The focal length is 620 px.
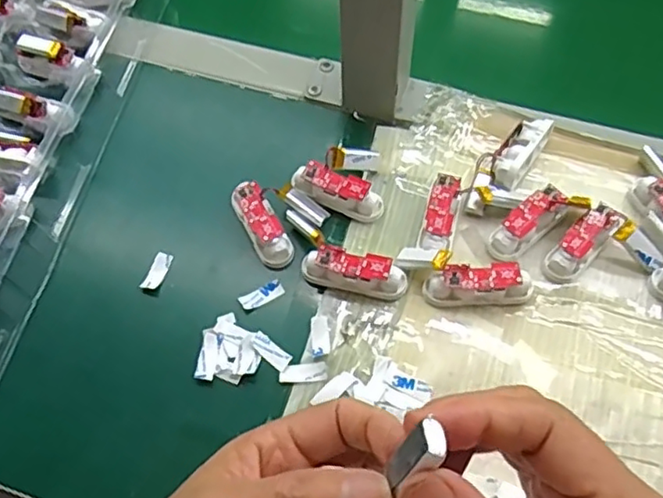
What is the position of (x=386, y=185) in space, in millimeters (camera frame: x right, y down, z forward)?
(37, -42, 415)

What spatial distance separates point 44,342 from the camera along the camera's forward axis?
0.363m

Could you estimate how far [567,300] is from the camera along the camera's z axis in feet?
1.216

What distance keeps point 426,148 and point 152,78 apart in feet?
0.695

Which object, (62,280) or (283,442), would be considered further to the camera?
(62,280)

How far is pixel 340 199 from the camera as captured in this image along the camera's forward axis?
1.309 feet

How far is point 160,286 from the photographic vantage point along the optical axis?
1.252 ft

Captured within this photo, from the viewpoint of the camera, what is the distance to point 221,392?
35.0 centimetres

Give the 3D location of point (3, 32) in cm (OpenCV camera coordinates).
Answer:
(-23.9, -15.8, 45.4)

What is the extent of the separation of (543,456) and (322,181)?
0.241m

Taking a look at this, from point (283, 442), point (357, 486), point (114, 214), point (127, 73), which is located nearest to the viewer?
point (357, 486)

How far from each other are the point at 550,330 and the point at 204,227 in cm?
22.1

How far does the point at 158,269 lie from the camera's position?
38.6 centimetres

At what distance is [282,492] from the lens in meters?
0.197

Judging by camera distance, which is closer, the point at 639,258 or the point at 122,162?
the point at 639,258

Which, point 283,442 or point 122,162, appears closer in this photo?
point 283,442

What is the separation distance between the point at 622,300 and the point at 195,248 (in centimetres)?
26.2

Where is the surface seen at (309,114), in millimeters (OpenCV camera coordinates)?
(-16, -97, 450)

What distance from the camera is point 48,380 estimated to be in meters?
0.356

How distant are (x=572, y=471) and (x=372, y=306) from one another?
0.194 m

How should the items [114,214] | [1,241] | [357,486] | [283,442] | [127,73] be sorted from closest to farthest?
[357,486], [283,442], [1,241], [114,214], [127,73]

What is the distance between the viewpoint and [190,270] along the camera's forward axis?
0.388 metres

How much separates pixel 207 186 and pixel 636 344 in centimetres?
28.1
